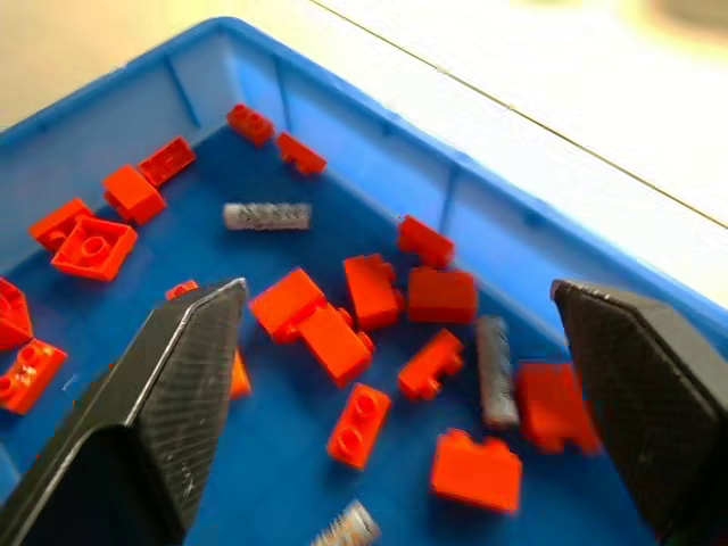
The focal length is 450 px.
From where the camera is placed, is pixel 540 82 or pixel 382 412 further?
pixel 540 82

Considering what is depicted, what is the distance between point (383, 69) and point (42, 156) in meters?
0.21

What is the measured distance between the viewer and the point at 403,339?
212 mm

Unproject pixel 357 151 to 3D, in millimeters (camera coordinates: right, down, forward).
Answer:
(0, -63, 232)

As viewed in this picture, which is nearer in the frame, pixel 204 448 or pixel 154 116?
pixel 204 448

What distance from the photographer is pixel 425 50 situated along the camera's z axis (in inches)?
12.40

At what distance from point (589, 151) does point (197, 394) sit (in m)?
0.26

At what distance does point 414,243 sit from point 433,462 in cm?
10.2

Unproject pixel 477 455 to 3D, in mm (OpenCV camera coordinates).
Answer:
(45, 70, 170)

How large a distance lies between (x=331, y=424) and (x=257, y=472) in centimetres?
3.5

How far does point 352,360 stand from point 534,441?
0.08 meters

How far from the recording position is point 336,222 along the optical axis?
0.25 metres

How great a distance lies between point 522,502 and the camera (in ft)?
0.57

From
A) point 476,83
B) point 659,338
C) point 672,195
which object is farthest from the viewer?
point 476,83

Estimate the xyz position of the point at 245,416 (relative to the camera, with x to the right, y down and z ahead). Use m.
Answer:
(-0.049, 0.063, 0.195)

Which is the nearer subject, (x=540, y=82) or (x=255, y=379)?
(x=255, y=379)

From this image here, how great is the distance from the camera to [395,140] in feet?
0.67

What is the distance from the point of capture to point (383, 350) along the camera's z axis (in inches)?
8.24

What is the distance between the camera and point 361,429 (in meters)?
0.18

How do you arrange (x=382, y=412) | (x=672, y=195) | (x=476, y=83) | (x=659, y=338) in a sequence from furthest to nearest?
(x=476, y=83), (x=672, y=195), (x=382, y=412), (x=659, y=338)

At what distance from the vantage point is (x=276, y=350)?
212 millimetres

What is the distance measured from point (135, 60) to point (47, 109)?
5.3 cm

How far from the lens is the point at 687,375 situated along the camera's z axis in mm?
61
